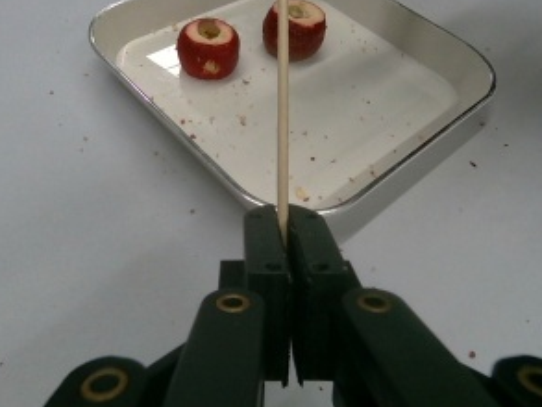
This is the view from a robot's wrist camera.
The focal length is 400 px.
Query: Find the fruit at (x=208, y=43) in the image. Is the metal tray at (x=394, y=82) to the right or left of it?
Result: Right
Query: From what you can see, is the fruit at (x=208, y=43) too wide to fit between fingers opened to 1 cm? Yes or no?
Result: Yes
